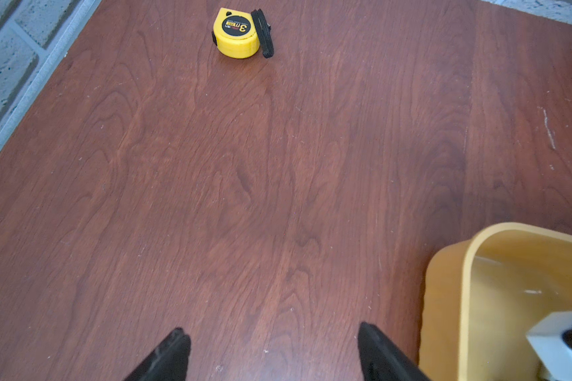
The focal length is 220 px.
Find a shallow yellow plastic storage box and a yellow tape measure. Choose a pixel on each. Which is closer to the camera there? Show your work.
Shallow yellow plastic storage box: pixel (524, 271), depth ~ 23.6 cm
Yellow tape measure: pixel (239, 29), depth ~ 27.8 cm
Depths: 23.6 < 27.8
Closer to the camera: shallow yellow plastic storage box
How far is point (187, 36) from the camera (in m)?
0.304
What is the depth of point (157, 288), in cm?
22.3
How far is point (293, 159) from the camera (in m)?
0.263
